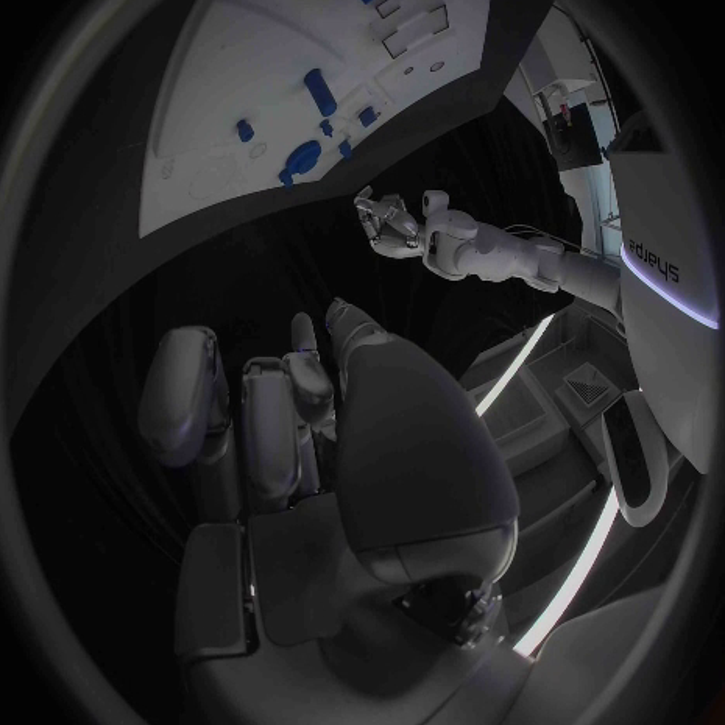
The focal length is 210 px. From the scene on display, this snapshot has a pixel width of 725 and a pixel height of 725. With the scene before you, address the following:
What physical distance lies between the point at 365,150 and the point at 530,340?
2.04m

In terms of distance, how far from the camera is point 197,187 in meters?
0.17

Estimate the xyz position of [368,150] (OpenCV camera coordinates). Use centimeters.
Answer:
(1.9, -42.0, 42.0)

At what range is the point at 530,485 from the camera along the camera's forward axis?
5.845 ft

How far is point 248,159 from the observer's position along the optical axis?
0.20 m

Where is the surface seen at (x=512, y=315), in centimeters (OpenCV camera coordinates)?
(99.9, -25.1, 118.9)

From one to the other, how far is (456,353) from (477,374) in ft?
5.88

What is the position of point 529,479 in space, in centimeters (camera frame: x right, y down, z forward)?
(193.8, 107.1, 184.5)

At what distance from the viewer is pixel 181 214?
0.594 ft

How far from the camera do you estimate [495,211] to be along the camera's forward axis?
95.3 centimetres

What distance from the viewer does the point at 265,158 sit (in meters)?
0.22

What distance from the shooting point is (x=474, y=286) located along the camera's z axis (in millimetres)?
1076

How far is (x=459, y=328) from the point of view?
1.20 meters

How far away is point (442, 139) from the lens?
2.325 ft

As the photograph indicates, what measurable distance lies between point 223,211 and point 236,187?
0.05 m

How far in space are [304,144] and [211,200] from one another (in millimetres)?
152
